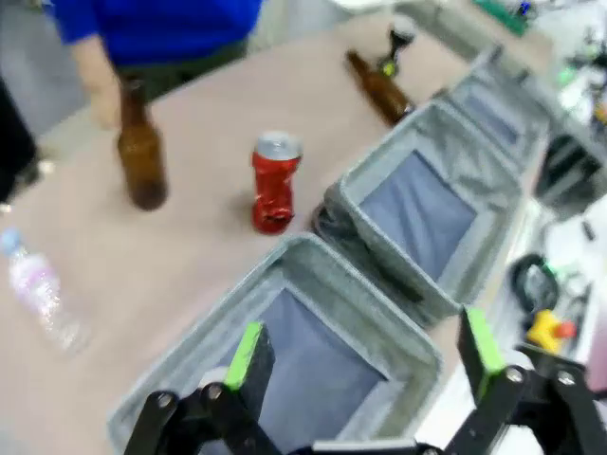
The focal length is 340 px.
Which sits further from the lens, the surface at <223, 262> or the surface at <589, 172>? Answer in a sentence. Given the surface at <589, 172> and the surface at <223, 262>, the farther one from the lens is the surface at <589, 172>.
please estimate depth for the surface at <469, 394>
Answer in a sentence. Measured from the camera, the surface at <469, 394> is 54.1 cm away.
Is the surface at <369, 58> farther from the camera than the surface at <436, 376>, or is it the other way around? Answer in a sentence. Comparing the surface at <436, 376> and the surface at <369, 58>, the more distant object is the surface at <369, 58>.
Give me the range from the camera to the surface at <125, 69>. Answer in a sentence. The distance between the lens and the surface at <125, 69> is 53.2 cm.
Depth estimate for the surface at <397, 22>, please. Answer in a sentence. The estimated depth of the surface at <397, 22> from the camera is 57.4 cm.
